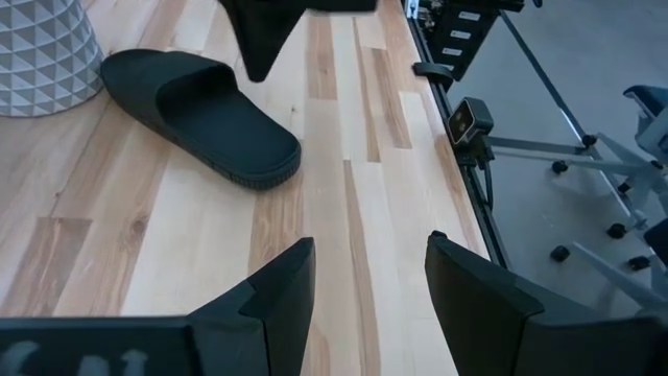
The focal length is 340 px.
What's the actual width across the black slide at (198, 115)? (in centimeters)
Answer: Close to 9.8 cm.
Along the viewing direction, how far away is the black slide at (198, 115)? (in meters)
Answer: Somewhere near 0.337 m.
